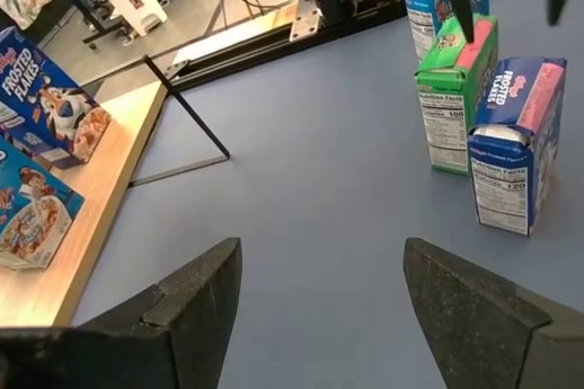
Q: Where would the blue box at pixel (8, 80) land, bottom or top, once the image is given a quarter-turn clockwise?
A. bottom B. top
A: B.
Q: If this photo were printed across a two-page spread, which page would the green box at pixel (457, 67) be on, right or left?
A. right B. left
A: A.
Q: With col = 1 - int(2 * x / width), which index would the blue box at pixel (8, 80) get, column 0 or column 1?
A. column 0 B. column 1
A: B.
